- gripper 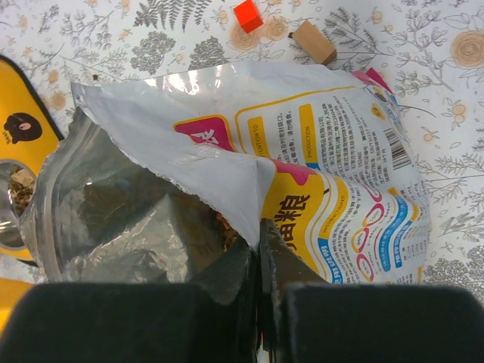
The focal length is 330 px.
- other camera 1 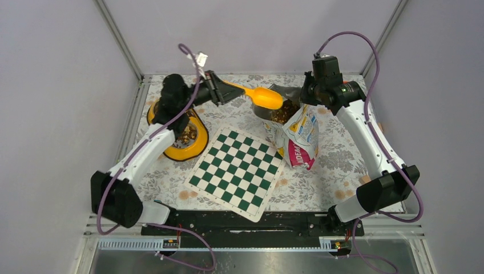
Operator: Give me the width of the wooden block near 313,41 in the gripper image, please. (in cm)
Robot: 2.7
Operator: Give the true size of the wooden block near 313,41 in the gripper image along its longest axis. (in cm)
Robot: 5.5
